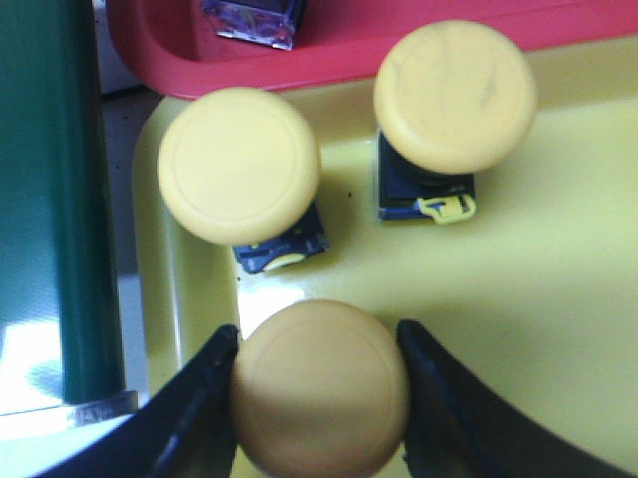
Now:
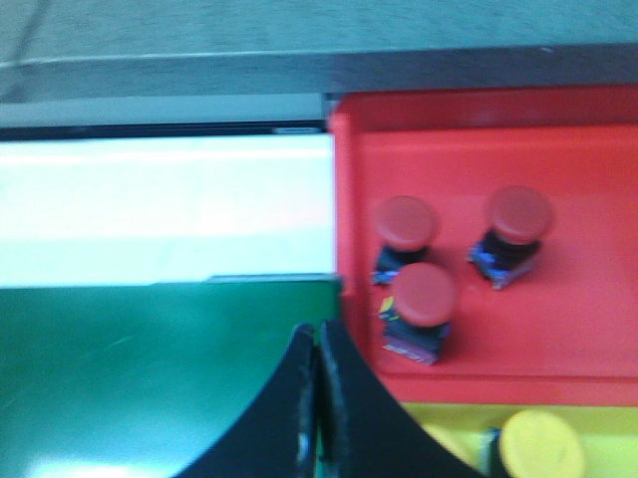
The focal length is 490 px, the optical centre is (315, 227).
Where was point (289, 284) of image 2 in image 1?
out of view
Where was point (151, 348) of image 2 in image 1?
out of view
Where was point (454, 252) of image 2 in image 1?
out of view
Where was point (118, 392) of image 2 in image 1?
out of view
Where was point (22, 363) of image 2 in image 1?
out of view
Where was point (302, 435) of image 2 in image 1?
on the gripper
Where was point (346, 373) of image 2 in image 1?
on the gripper
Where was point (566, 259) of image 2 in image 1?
out of view
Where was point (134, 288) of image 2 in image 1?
out of view
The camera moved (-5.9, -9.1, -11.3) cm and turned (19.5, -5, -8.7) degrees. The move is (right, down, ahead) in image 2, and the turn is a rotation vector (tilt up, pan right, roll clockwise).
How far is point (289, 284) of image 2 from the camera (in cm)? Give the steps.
Match in image 1: out of view, so can't triangulate
Estimated depth: about 28.8 cm
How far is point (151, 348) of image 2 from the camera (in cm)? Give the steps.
Match in image 1: out of view, so can't triangulate
Estimated depth: about 27.3 cm
